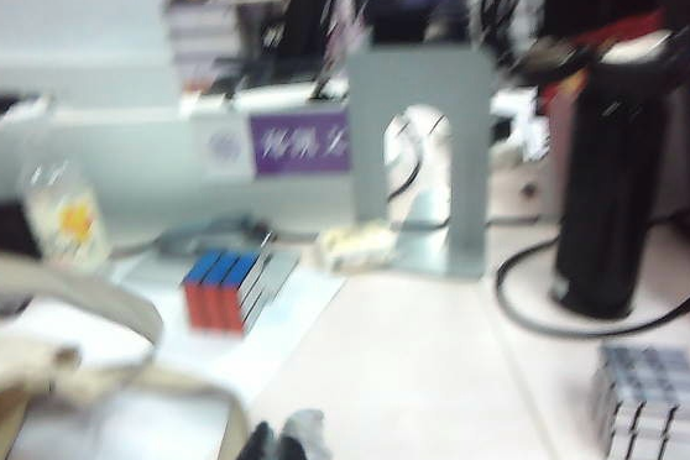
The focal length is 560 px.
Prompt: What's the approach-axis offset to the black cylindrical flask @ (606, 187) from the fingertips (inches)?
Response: Around 13.9in forward.

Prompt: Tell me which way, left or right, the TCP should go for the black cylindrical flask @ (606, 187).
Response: For the black cylindrical flask @ (606, 187), it's right.

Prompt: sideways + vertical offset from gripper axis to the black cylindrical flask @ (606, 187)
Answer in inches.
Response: It's 9.2in right and 5.8in down.

